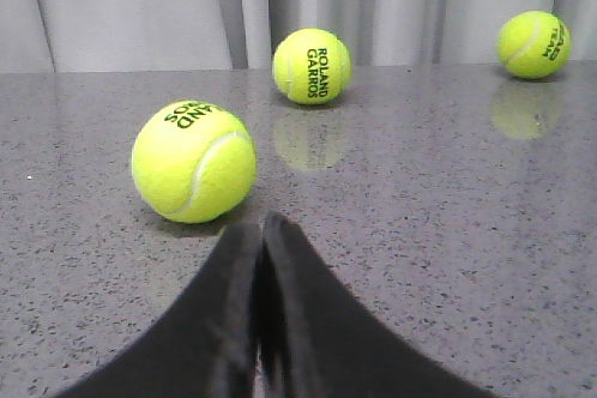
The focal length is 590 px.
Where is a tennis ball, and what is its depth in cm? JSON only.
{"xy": [193, 155], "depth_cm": 30.1}
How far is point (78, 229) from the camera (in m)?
0.333
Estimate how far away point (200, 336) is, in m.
0.075
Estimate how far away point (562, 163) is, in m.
0.397
